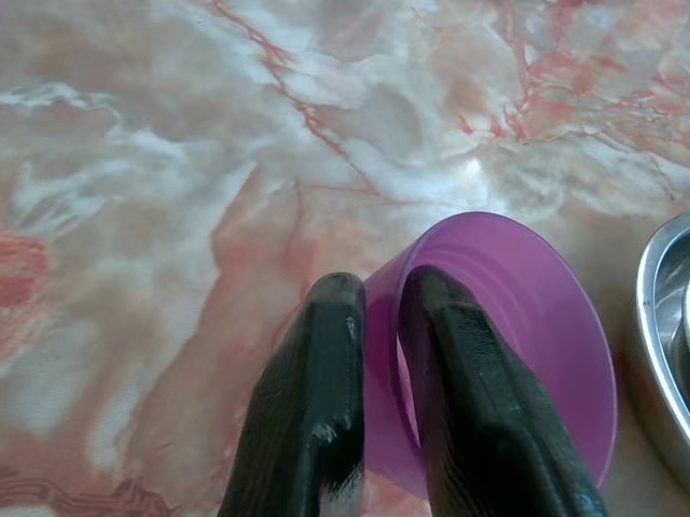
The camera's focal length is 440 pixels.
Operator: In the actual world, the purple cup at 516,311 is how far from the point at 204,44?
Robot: 250 mm
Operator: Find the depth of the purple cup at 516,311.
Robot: 143 mm
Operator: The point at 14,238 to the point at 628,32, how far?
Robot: 522 mm
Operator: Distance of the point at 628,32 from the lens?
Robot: 424 mm
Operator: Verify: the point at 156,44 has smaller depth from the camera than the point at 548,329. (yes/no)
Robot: no
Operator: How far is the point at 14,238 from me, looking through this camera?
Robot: 183 mm
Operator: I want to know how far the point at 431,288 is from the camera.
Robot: 85 mm
